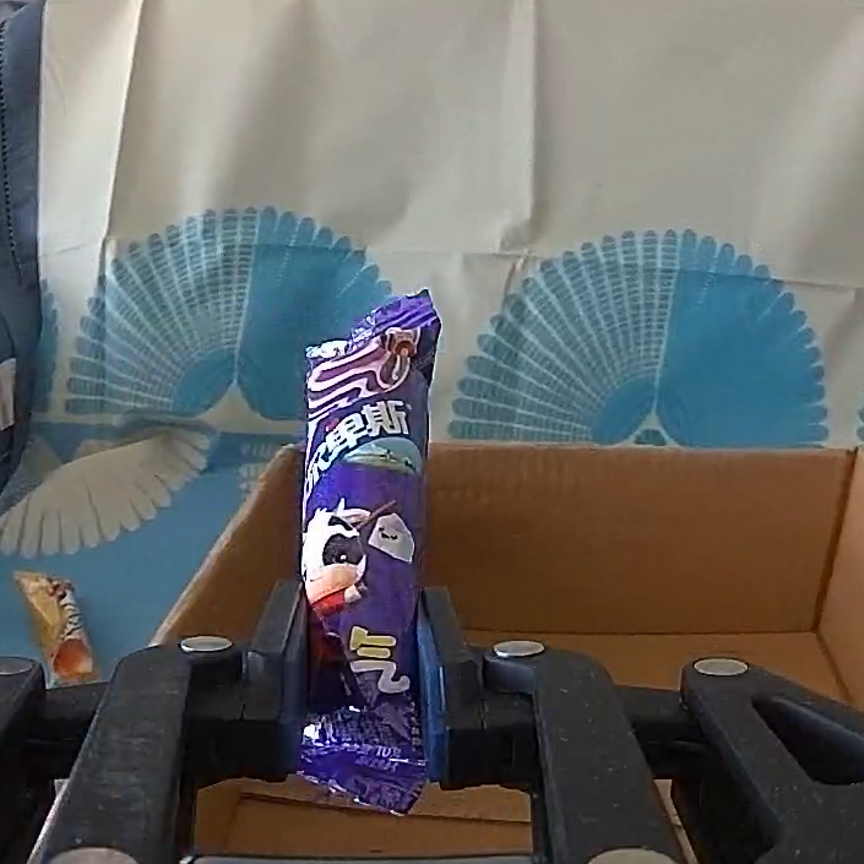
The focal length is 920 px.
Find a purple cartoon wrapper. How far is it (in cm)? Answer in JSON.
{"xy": [363, 512], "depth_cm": 13.9}
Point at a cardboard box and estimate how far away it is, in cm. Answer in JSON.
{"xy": [792, 563], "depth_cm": 40.7}
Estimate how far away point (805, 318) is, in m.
0.60
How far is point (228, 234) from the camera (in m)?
0.65
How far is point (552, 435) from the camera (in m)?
0.63
